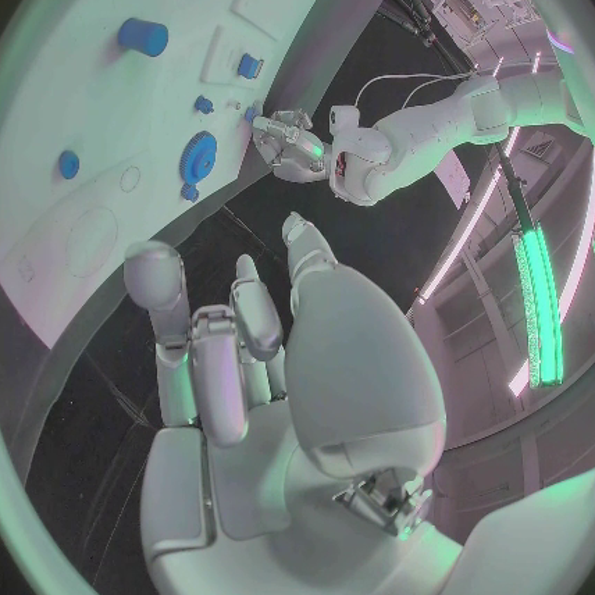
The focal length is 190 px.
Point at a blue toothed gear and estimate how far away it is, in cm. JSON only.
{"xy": [199, 155], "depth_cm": 18.9}
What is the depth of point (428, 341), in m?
2.05
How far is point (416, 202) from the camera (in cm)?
94.0
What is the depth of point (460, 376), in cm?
201.7
